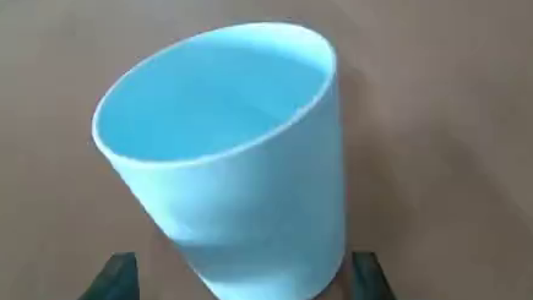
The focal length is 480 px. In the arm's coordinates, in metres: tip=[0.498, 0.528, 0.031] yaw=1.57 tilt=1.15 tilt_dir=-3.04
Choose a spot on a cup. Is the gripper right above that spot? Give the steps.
Cup: at (234, 168)
Where the gripper would land: (260, 295)
Gap right in the image ≈ 0.012 m, ignoring height (the point only appears left of the landing spot because of the viewpoint)
Gap up in the image ≈ -0.014 m, ignoring height (the point only appears above the landing spot because of the viewpoint)
Image right, in the arm's axes = (cos(yaw), sin(yaw)) = (cos(1.57), sin(1.57)) = (0.001, 1.000)
Image up, in the arm's axes = (-sin(yaw), cos(yaw)) = (-1.000, 0.001)
Move = gap right × image right + gap up × image up = 0.012 × (0.001, 1.000) + (-0.014) × (-1.000, 0.001) = (0.014, 0.012) m
Goal = tip + move = (0.498, 0.528) + (0.014, 0.012) = (0.512, 0.540) m
Distance to move = √(0.014² + 0.012²) = 0.018 m
Lined up (within 0.02 m)? 0.018 < 0.02, so yes
